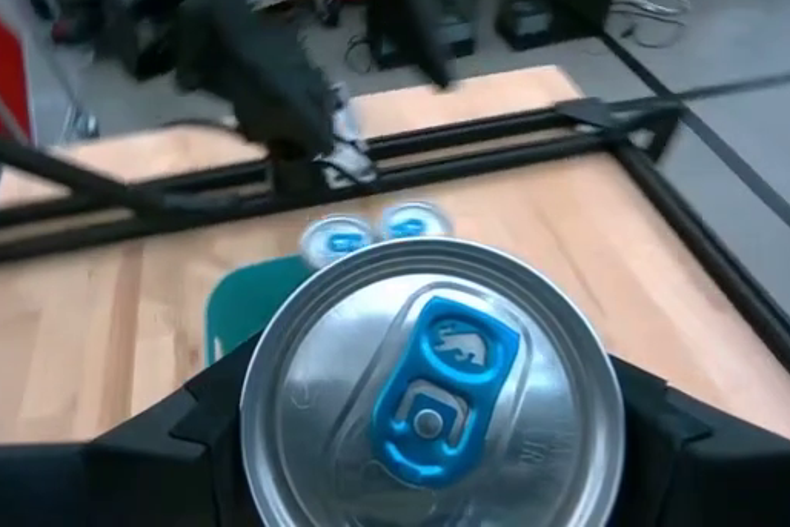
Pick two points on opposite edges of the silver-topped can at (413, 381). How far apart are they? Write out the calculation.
True size ≈ 5.5 cm
Endpoints: (245, 381), (615, 381)
Size in the image = 615 − 245 = 370 px
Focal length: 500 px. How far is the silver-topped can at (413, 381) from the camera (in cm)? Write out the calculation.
Distance = focal length × true size / size in the image = 500 × 5.5 / 370 = 7.4 cm
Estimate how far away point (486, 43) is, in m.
2.208
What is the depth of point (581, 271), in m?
0.488
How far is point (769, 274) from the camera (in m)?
1.389
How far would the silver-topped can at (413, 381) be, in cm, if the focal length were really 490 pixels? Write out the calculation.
Distance = focal length × true size / size in the image = 490 × 5.5 / 370 = 7.3 cm
